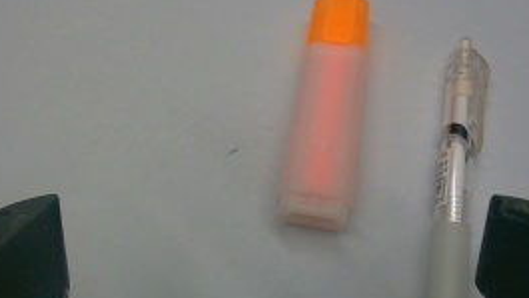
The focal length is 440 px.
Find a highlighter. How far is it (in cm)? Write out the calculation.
Pixel: (324, 135)
Endpoints: (296, 103), (363, 115)
Size in the image = sqrt((363 - 296)**2 + (115 - 103)**2) = 68 px
Actual size ~ 2.6 cm
Depth = focal length * actual size / size in the image = 440 * 2.6 / 68 = 16.8 cm
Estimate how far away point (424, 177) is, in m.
0.162
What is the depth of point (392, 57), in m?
0.196
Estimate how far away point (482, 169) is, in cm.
16.2
